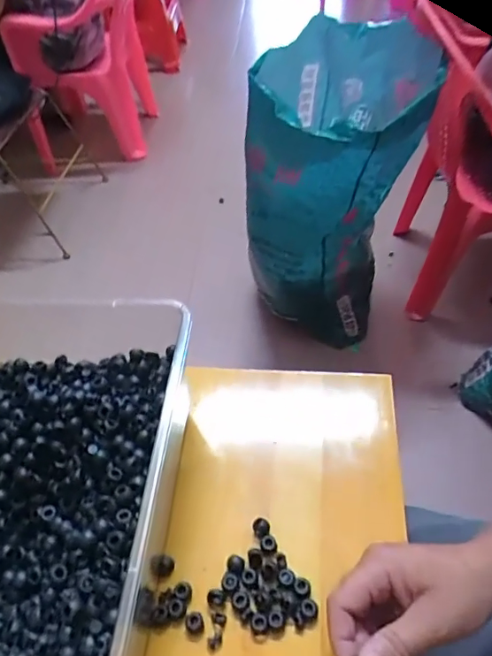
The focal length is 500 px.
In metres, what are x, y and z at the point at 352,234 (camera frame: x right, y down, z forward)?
(0.210, -0.184, 0.988)

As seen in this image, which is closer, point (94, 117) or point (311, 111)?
point (311, 111)

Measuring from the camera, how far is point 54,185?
5.877ft

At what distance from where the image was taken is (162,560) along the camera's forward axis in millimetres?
439

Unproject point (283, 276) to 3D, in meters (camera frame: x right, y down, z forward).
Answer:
(0.077, -0.106, 1.022)

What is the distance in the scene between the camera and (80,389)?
0.469 meters

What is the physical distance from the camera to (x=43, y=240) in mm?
1466

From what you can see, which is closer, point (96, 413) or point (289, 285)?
point (96, 413)

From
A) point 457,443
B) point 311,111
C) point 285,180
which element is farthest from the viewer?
point 457,443

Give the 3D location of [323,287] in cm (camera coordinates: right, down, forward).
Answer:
(16.0, -8.3, 103.8)

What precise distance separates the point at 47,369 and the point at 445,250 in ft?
2.881

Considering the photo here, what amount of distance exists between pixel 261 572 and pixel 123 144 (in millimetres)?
1663

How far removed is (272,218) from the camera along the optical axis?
0.951 metres

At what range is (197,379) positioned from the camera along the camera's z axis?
1.809 ft

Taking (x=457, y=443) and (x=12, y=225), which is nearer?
(x=457, y=443)

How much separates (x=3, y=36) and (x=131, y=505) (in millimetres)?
1534

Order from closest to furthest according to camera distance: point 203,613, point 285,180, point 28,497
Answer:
1. point 203,613
2. point 28,497
3. point 285,180

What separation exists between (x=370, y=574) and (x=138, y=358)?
0.888ft

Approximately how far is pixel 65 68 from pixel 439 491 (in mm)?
1593

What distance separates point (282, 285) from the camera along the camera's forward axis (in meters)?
1.042

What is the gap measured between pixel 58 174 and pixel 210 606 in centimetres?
176.8

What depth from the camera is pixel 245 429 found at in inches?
22.33

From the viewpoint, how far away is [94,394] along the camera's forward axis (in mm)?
462
